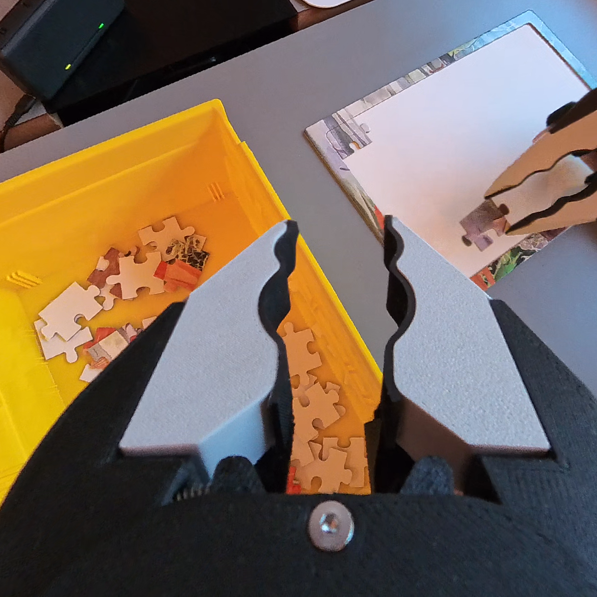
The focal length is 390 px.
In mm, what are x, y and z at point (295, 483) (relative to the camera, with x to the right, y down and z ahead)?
(2, 133, 302)

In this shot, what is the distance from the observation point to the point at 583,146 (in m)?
0.248

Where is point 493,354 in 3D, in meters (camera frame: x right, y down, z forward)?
(0.041, 0.011, 0.076)

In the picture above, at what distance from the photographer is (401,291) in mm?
98

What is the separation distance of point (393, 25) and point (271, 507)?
0.455 meters

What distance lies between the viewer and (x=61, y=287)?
0.328m

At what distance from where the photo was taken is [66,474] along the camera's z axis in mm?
68

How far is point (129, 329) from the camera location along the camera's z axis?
12.47 inches

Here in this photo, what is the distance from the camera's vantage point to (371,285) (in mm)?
327

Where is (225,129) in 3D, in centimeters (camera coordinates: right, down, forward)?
(-4.7, -11.5, 25.4)

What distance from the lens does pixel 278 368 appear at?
80 millimetres

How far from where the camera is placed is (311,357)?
313mm

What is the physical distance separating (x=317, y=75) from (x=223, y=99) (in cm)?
9.4

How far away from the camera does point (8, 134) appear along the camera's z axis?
0.355m
